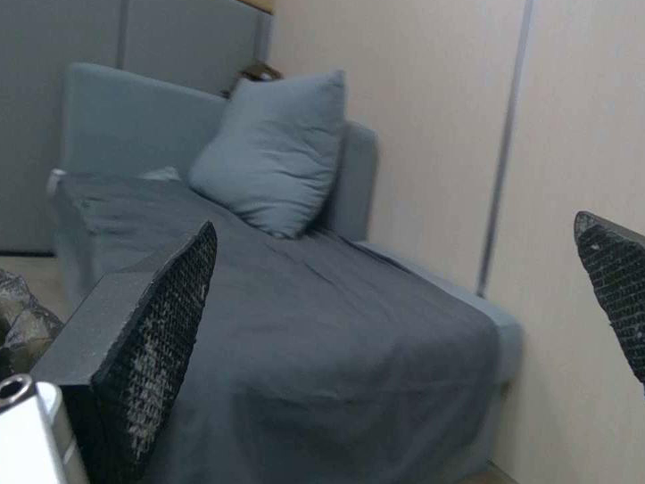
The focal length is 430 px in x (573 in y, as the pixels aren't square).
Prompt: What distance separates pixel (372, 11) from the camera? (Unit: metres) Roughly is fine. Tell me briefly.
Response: Roughly 1.11 metres from the viewpoint.

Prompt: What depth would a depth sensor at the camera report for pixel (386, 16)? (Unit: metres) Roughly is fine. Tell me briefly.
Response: Estimated at 1.08 metres.

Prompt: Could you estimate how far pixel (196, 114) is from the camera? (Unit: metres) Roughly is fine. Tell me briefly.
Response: Roughly 1.38 metres from the viewpoint.

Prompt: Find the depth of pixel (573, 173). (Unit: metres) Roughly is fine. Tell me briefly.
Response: Close to 0.78 metres.

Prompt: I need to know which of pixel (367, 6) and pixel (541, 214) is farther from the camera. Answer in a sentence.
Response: I think pixel (367, 6).

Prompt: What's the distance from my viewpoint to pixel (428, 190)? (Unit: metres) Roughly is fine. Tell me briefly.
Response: Roughly 1.06 metres.

